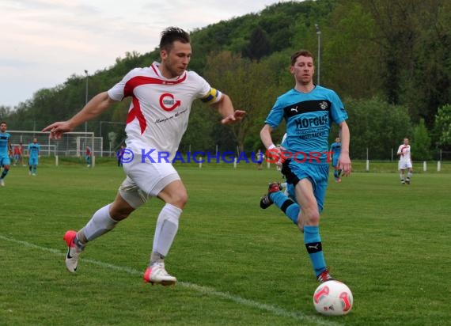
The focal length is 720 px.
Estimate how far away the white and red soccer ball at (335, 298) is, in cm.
570.7
